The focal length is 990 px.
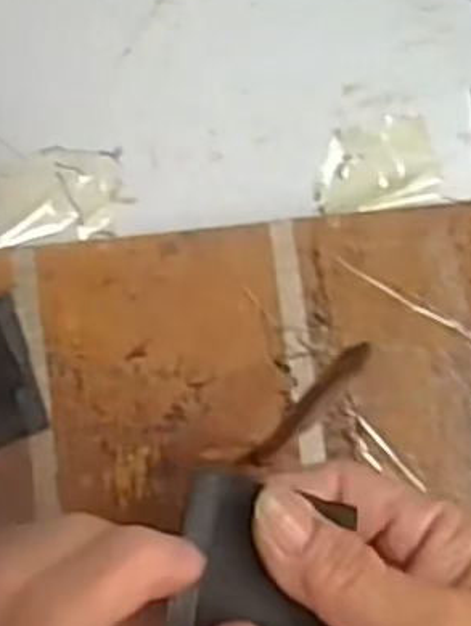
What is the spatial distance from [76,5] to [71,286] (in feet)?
0.420

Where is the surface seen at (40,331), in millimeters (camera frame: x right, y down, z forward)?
(-74, 7, 378)

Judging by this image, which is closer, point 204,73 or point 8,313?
point 8,313

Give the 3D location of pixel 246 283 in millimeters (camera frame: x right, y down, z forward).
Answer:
(4, -12, 387)

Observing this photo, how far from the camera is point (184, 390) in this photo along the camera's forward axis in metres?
0.378

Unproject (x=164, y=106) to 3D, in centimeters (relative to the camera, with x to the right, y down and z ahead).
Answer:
(-3.0, -8.7, 41.1)

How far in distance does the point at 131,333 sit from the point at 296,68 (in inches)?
5.33

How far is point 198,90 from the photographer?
413mm

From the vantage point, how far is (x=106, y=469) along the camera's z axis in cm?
37.1

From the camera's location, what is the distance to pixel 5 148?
1.313ft

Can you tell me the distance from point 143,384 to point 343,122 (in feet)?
0.455

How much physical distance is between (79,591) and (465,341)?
209 mm

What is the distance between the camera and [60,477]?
37.0cm

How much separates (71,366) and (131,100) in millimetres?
117

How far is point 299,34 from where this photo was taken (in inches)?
16.58

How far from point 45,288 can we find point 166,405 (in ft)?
0.213

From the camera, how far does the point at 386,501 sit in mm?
283

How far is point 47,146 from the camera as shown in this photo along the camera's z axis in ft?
1.322

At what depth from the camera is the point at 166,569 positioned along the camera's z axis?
23.9 cm

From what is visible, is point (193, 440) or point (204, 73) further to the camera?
point (204, 73)
